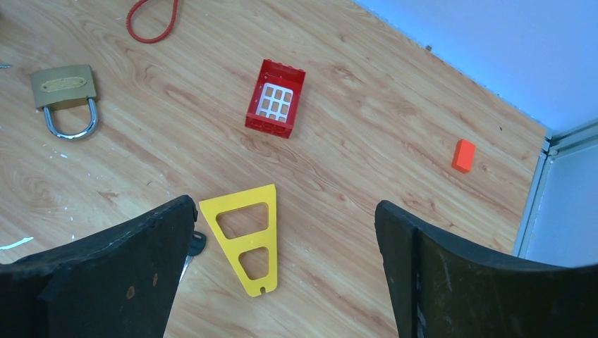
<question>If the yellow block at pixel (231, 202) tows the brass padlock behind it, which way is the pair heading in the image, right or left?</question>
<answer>right</answer>
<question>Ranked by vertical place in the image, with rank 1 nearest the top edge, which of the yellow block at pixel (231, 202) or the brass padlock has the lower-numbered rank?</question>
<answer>the brass padlock</answer>
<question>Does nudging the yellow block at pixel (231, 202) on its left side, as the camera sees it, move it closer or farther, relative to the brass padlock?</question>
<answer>farther</answer>
